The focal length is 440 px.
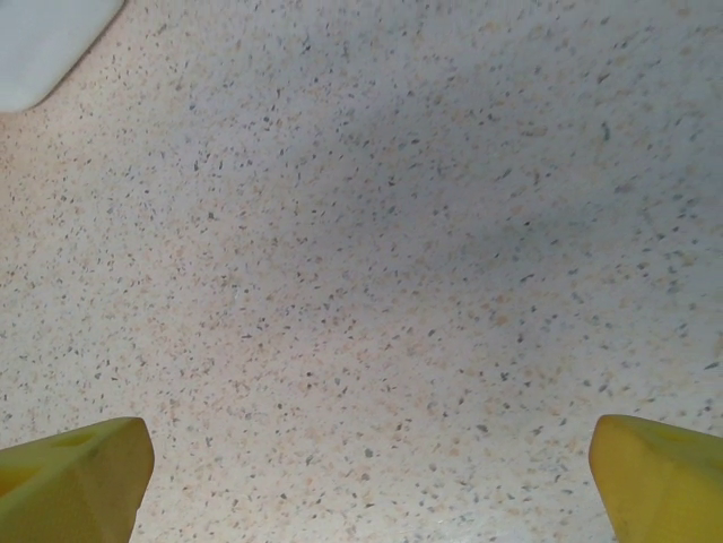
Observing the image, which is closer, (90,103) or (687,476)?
(687,476)

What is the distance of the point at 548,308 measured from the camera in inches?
7.05

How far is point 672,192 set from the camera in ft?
0.56

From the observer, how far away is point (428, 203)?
0.658ft

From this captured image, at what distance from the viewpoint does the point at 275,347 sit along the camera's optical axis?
0.21m

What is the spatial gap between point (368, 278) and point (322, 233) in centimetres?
3.3

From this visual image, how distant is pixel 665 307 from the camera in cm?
16.6

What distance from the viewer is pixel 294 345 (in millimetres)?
211

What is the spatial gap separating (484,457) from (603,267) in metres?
0.09

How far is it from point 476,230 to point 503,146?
39 millimetres

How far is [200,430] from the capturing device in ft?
0.72

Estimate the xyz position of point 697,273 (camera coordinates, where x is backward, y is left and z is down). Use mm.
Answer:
(-165, -126, -1)

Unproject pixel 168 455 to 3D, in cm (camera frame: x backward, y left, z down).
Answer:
(-22.3, 9.9, 9.1)

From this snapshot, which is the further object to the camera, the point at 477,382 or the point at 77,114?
the point at 77,114

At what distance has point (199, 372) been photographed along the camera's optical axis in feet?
0.74

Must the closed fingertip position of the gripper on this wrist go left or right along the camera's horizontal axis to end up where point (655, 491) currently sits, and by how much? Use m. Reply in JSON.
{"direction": "right", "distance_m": 0.049}

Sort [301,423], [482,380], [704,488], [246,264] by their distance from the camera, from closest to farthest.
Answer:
[704,488]
[482,380]
[301,423]
[246,264]

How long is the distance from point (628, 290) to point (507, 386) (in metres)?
0.06

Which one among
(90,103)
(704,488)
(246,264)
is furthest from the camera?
(90,103)

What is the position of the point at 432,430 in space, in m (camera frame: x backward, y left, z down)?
(-0.186, -0.029, 0.065)

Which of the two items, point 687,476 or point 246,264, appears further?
point 246,264

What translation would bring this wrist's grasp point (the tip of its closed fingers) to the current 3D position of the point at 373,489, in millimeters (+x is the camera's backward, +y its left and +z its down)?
(-97, -3, 57)

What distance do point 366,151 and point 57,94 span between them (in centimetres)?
22.3

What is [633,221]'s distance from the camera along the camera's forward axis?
174 mm

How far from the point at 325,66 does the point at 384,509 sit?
0.699 feet

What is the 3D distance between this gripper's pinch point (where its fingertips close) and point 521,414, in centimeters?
10.6

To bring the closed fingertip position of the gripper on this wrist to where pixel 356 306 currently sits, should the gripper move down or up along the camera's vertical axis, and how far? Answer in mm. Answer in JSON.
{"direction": "up", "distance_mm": 21}
